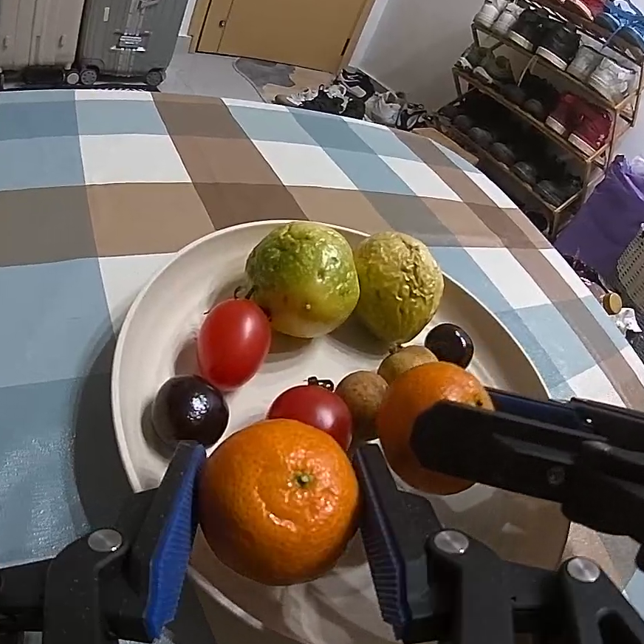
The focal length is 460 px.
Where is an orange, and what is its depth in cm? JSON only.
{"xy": [276, 495], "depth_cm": 9.8}
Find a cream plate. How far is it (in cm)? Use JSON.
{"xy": [334, 615], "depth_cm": 14.7}
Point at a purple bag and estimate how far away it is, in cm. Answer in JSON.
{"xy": [629, 195], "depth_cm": 122.8}
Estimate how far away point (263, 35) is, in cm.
225.2
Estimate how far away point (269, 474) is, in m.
0.101
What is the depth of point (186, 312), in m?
0.222
